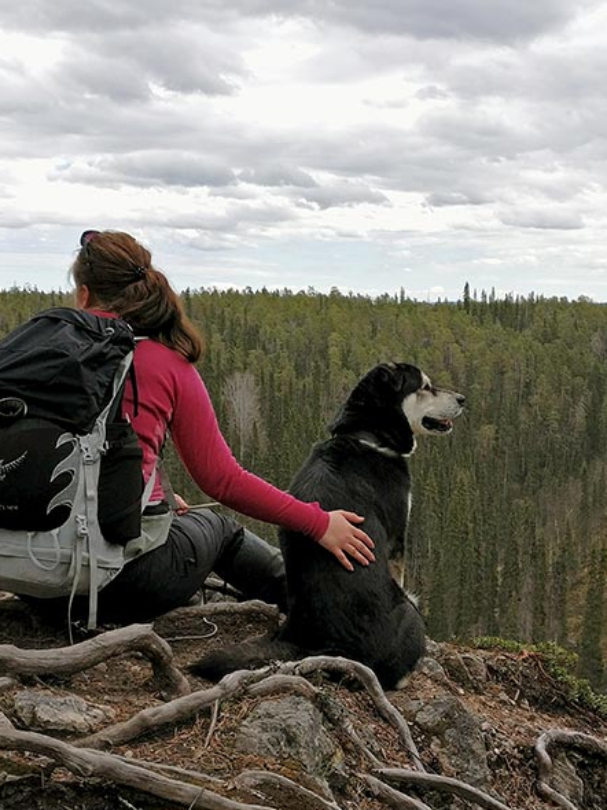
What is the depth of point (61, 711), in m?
3.566
